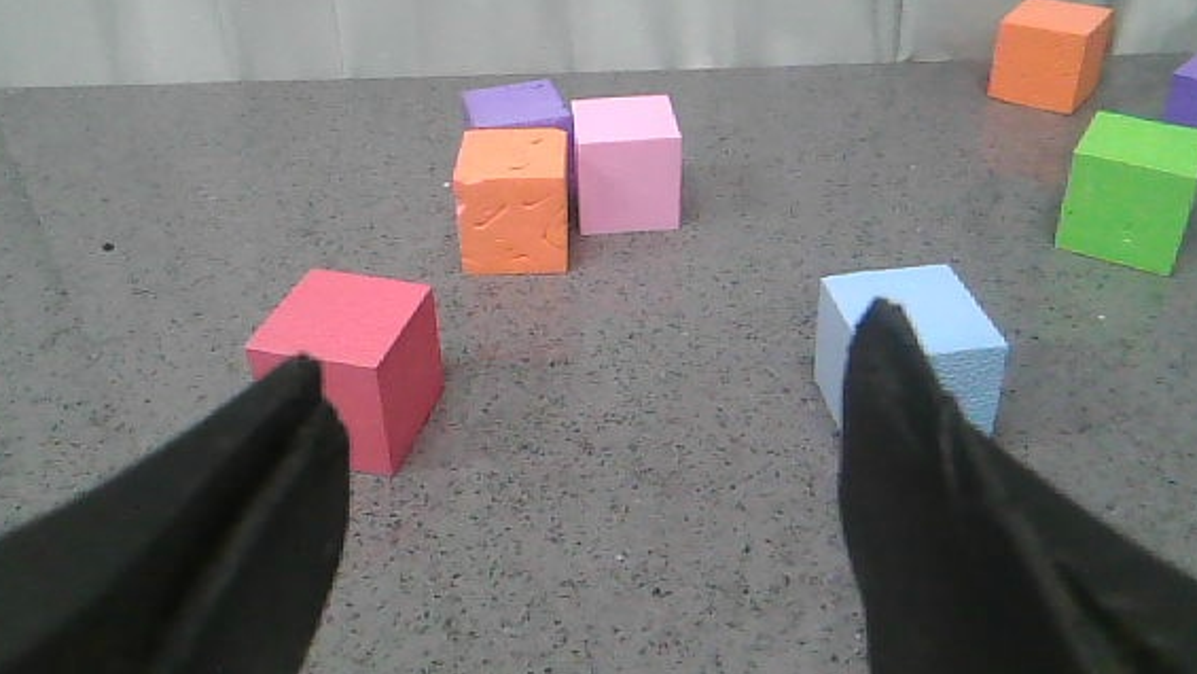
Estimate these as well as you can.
The estimated width of the top block located at 1053,39 is 7.3 cm.
